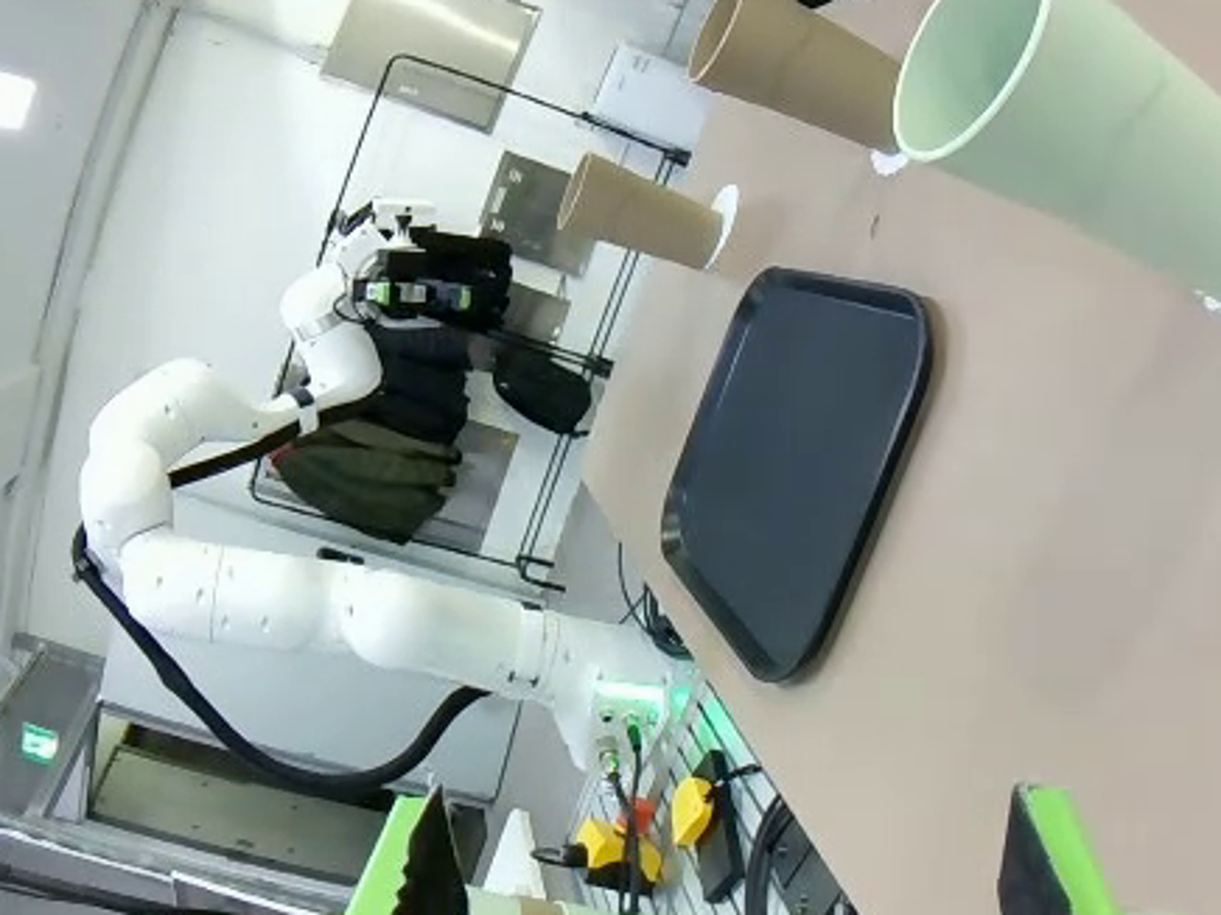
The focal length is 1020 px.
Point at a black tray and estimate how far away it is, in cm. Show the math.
Pixel: (821, 373)
Edges: (723, 634), (857, 284)
Size in the image = √((857 - 723)² + (634 - 284)²) = 375 px
Real size ≈ 26.3 cm
Distance = focal length × real size / size in the image = 1020 × 26.3 / 375 = 71.5 cm
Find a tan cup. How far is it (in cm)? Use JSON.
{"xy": [765, 51], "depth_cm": 61.4}
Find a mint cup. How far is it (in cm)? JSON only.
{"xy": [1031, 93], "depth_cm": 27.6}
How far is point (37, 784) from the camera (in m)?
3.72
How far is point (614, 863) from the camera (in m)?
1.06
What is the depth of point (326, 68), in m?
3.81
